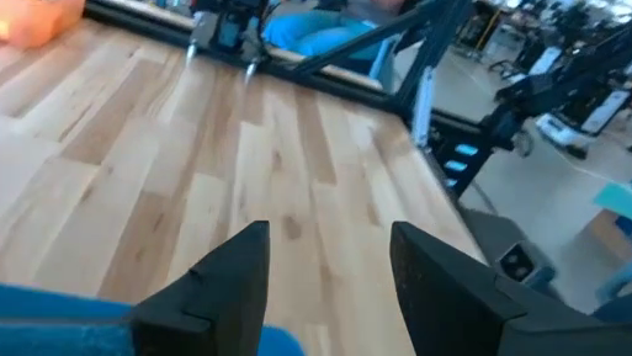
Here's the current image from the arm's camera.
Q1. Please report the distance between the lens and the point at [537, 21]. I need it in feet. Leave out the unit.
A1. 14.0

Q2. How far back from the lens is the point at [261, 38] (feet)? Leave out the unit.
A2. 2.3

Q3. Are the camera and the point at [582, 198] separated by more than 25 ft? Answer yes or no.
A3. No

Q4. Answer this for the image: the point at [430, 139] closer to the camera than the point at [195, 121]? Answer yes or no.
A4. No

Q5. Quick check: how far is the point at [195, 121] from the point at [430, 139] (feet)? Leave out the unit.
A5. 1.7

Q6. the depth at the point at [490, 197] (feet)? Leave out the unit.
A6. 9.0

